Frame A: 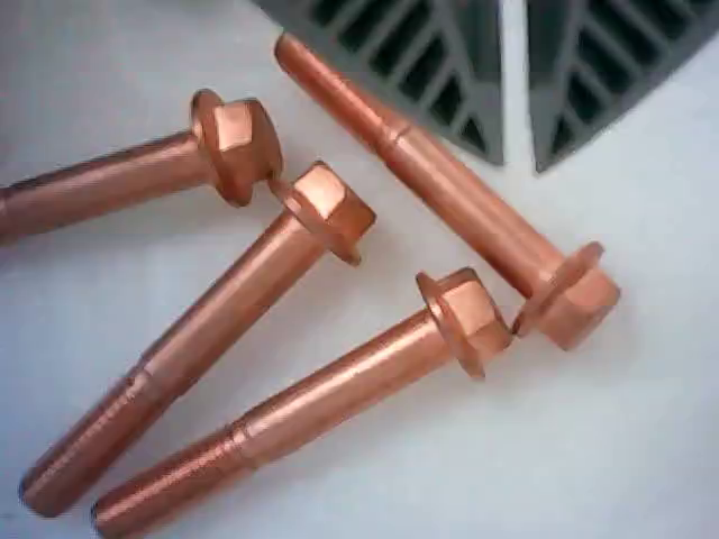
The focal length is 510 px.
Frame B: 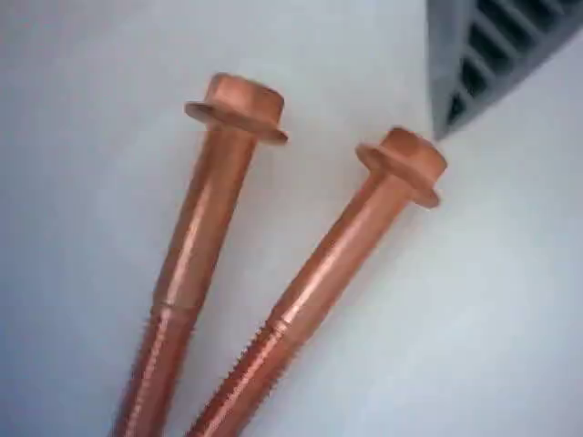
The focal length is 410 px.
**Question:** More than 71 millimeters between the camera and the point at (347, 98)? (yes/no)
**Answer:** yes

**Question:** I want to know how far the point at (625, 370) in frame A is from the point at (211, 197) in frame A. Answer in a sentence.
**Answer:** Between the point at (625, 370) in frame A and the point at (211, 197) in frame A, the distance is 171 millimeters.

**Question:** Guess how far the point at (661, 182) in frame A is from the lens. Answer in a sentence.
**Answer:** Measured from the camera, the point at (661, 182) in frame A is 185 millimeters away.

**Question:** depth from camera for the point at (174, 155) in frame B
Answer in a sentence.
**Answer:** The point at (174, 155) in frame B lies at roughly 182 millimeters from the camera.

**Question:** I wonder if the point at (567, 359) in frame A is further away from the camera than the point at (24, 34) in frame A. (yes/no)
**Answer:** yes

